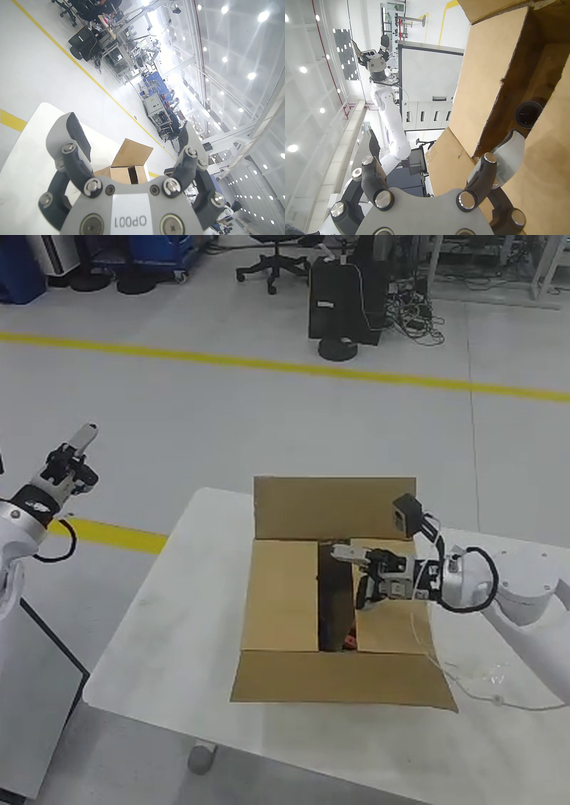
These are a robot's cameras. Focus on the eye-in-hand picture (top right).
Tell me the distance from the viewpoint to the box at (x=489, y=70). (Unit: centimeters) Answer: Approximately 16.3 cm.
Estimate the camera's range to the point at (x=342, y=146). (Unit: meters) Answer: Approximately 4.338 m.
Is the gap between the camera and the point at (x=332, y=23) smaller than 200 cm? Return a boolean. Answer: False
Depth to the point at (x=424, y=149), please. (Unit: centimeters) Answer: Approximately 169.0 cm.
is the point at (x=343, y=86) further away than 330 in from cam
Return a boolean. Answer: False
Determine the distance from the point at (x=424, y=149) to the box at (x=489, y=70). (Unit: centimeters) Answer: Approximately 164.1 cm.
